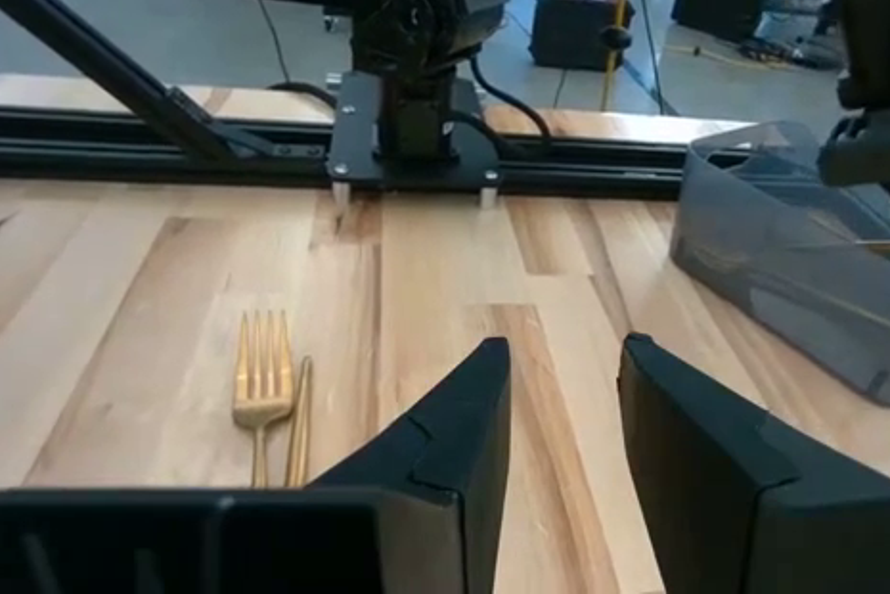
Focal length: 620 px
1. Is it a move to the right to line the TCP up with the gold fork at pixel (263, 401)?
1. Yes 2. No
2.
2. What vertical correction in the tool frame aligns the tool tip with the gold fork at pixel (263, 401)?
1. 108 mm down 2. 108 mm up
1.
3. What is the remaining forward travel for the fingers to reach the gold fork at pixel (263, 401)?
1. 301 mm 2. 145 mm 3. 434 mm 4. 209 mm
2.
4. What lateral correction lines the TCP up with the grey bin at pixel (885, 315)?
1. 188 mm to the left 2. 188 mm to the right
2.
5. What's the approach-axis offset to the grey bin from the fingertips?
1. 203 mm 2. 49 mm 3. 414 mm 4. 100 mm
1.
